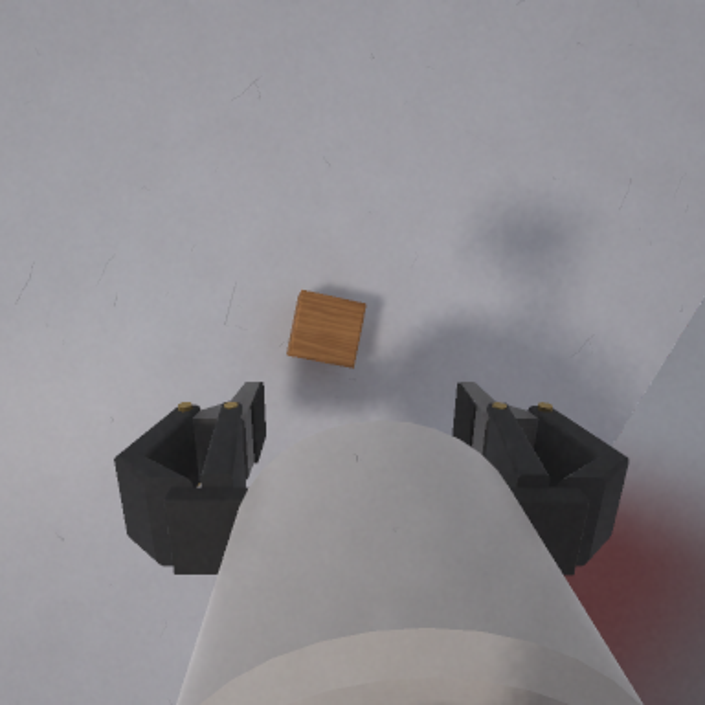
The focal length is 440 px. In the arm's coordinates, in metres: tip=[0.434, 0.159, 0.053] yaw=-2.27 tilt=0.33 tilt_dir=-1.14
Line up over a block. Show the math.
Block: pixel (325, 329)
Spot straight below the gripper: (335, 392)
Error right in the picture: about -0.009 m
Error up in the picture: about 0.033 m
Picture right, in the arm's axes = (cos(yaw), sin(yaw)) = (cos(-2.27), sin(-2.27)) = (-0.644, -0.765)
Picture up, in the arm's axes = (-sin(yaw), cos(yaw)) = (0.765, -0.644)
Move = error right * picture right + error up * picture up = -0.009 * (-0.644, -0.765) + 0.033 * (0.765, -0.644) = (0.031, -0.014) m
Goal = tip + move = (0.434, 0.159) + (0.031, -0.014) = (0.465, 0.145) m
Distance to move = sqrt(0.031^2 + (-0.014)^2) = 0.034 m
Lined up before the move (within 0.02 m)? 0.034 >= 0.02, so no
